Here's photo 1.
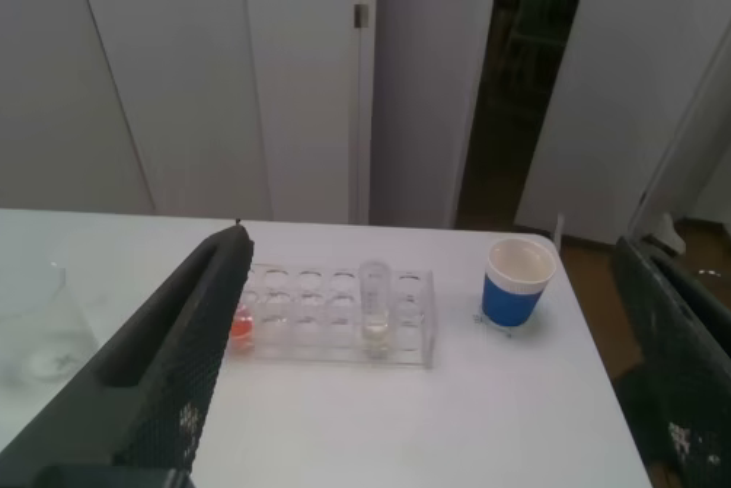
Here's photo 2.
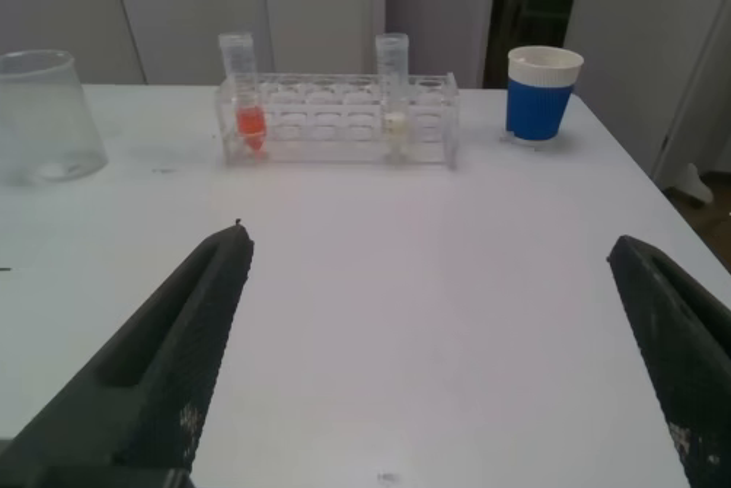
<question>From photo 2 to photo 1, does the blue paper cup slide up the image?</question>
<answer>no</answer>
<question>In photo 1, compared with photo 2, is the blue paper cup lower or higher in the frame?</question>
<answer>lower</answer>
